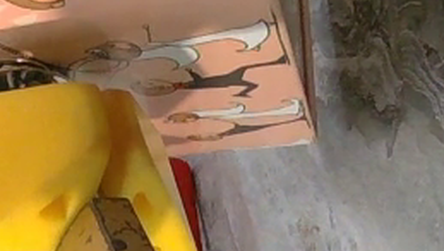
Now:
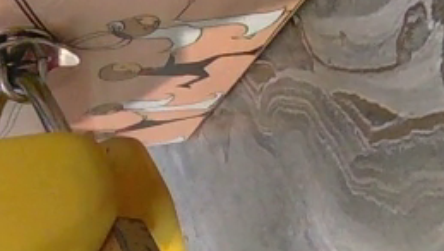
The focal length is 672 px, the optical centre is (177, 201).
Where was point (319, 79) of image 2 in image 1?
out of view
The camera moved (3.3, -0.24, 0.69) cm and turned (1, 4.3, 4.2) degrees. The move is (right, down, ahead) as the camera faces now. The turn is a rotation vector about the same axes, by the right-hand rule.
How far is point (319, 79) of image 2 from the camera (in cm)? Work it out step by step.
Match in image 1: out of view, so can't triangulate
Depth by eye ≈ 13.2 cm
